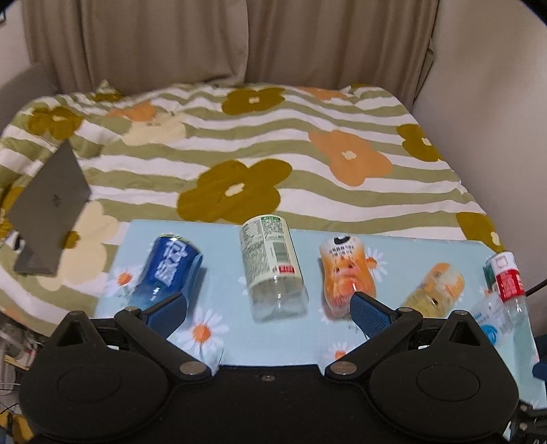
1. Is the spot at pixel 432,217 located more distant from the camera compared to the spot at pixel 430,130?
No
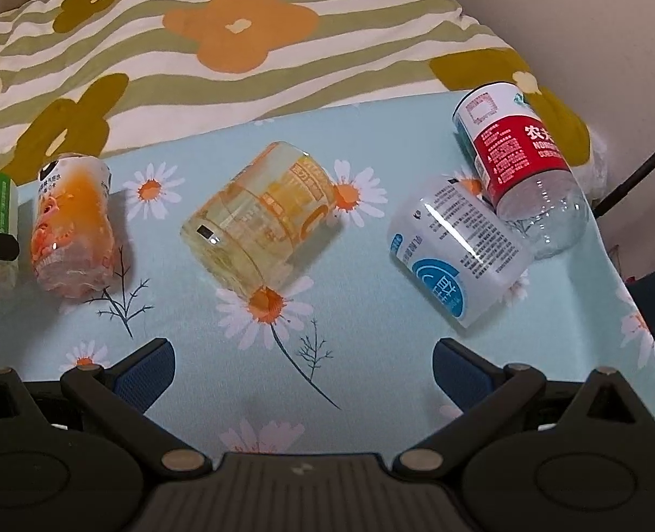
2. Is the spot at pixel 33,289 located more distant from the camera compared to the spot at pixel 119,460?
Yes
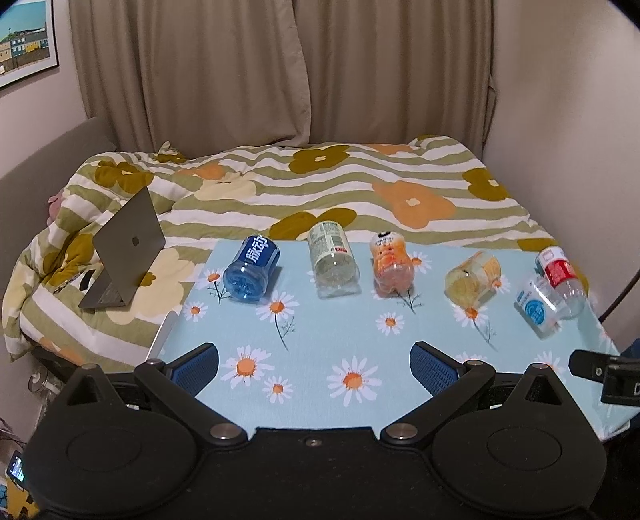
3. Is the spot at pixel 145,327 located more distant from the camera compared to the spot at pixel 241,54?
No
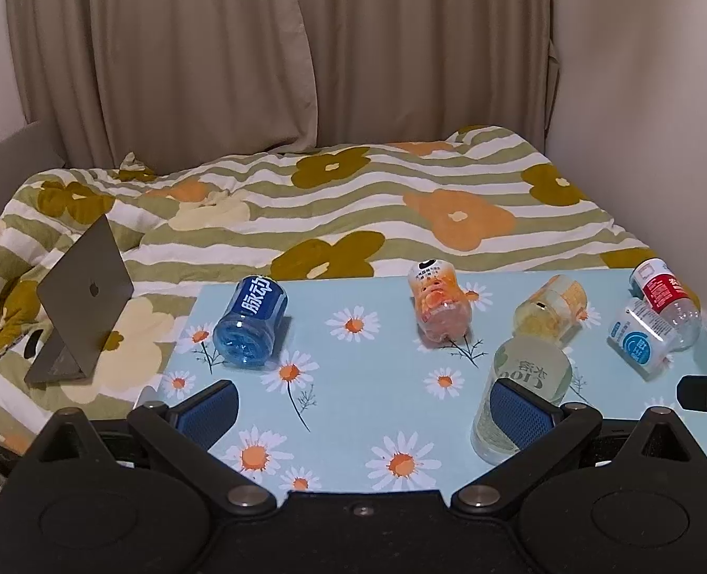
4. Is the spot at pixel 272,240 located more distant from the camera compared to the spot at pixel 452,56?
No
